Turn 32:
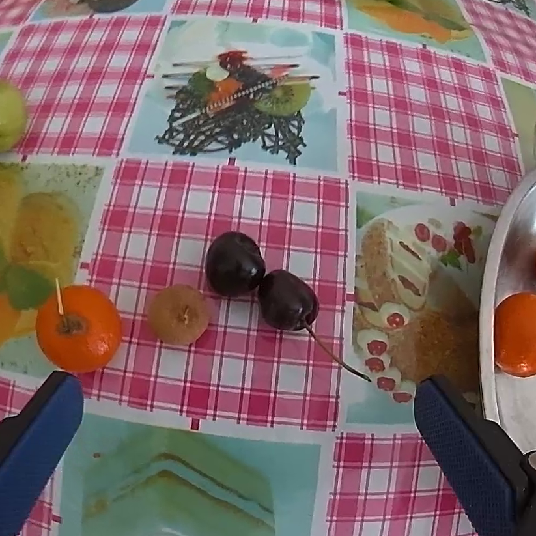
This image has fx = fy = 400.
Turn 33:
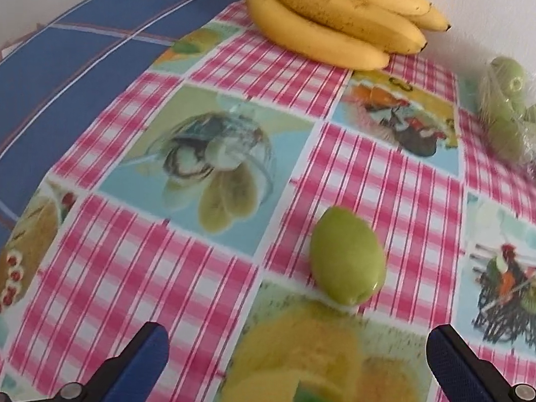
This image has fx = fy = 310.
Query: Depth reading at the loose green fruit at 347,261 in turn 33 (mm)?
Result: 146
